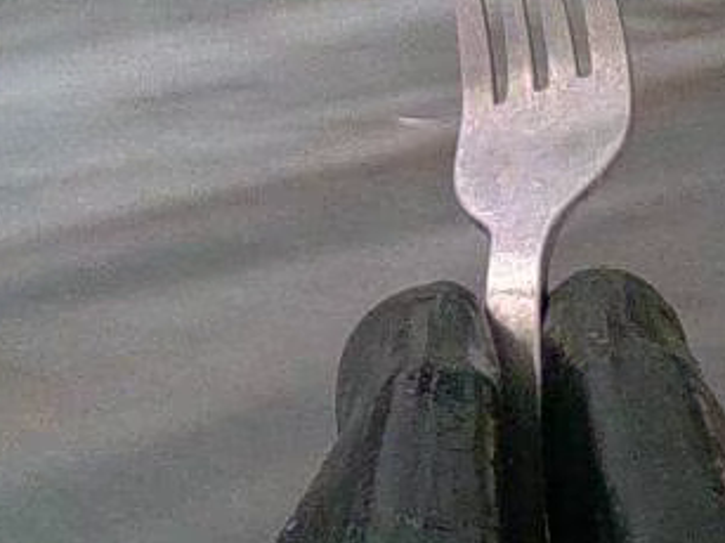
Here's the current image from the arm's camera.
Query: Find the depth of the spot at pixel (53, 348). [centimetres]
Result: about 22.3 cm
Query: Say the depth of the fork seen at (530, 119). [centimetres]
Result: about 11.5 cm
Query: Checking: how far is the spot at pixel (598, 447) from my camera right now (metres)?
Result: about 0.069 m
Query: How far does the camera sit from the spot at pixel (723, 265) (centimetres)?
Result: about 22.1 cm
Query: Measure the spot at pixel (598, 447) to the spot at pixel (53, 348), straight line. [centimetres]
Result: about 17.7 cm
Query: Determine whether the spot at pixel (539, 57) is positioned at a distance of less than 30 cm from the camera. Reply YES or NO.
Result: YES
